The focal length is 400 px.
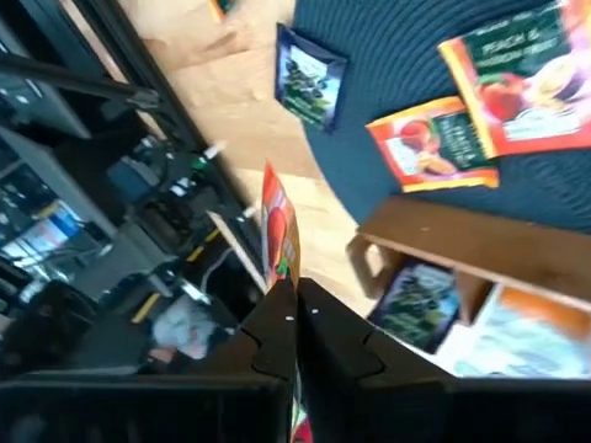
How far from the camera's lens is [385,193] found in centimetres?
34.7

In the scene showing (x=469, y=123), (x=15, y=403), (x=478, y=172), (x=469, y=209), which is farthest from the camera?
(x=469, y=209)

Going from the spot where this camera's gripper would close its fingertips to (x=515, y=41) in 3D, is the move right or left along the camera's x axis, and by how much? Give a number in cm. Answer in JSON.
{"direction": "right", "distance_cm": 10.3}

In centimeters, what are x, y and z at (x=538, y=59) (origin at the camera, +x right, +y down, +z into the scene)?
(11.3, -7.6, 19.6)

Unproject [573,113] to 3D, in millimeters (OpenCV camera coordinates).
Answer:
(133, -52, 203)

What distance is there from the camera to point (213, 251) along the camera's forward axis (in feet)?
7.102

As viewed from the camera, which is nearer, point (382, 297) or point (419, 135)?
point (419, 135)

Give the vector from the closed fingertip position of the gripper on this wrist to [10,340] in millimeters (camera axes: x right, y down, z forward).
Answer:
(-144, 40, 78)

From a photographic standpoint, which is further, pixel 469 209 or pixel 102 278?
pixel 102 278

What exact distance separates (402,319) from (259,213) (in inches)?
11.70

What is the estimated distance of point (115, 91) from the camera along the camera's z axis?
445mm

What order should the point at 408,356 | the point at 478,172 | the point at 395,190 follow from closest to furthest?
the point at 408,356 → the point at 478,172 → the point at 395,190

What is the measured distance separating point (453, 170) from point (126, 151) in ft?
2.166

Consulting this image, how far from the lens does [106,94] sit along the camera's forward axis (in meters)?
0.443

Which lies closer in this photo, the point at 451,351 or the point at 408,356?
the point at 408,356

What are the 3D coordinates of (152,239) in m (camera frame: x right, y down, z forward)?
(-0.189, 0.023, 0.509)

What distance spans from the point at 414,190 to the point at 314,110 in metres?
0.101

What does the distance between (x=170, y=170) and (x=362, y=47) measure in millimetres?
381

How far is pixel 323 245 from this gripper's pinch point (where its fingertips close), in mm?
400

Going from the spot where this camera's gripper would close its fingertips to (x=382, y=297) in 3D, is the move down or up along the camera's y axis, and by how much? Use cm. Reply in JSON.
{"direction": "down", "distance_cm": 4.5}

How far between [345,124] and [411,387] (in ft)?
0.962

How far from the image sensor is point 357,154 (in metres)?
0.336

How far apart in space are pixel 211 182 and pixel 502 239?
39.1 cm

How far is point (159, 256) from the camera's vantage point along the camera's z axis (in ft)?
1.699

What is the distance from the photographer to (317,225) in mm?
480

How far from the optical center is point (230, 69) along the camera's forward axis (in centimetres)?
37.5

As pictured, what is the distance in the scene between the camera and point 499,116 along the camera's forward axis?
8.96 inches
